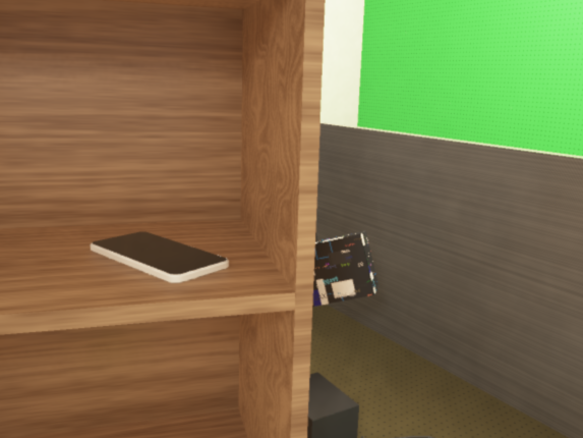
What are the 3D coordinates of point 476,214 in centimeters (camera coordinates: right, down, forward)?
(29.2, -0.7, 88.4)

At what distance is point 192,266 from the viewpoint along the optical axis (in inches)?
20.97

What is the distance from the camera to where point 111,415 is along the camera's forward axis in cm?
76.3

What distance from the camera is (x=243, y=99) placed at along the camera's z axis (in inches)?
27.41

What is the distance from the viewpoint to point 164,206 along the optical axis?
28.11 inches

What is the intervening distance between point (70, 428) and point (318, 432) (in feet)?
1.089

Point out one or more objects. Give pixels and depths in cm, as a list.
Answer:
- phone (160,257): 55.6 cm

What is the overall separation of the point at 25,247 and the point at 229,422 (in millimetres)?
365

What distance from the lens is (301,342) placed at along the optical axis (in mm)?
510

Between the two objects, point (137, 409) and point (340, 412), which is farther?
point (137, 409)

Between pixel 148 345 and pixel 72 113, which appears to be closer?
pixel 72 113

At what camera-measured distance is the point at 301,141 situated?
46.5 centimetres

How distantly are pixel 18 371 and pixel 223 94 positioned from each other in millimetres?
433

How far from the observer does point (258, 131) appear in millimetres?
618

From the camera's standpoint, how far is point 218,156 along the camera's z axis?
71.7cm

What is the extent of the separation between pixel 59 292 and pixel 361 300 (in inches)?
29.52

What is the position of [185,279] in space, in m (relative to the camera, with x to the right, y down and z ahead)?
(-0.096, 0.055, 0.514)
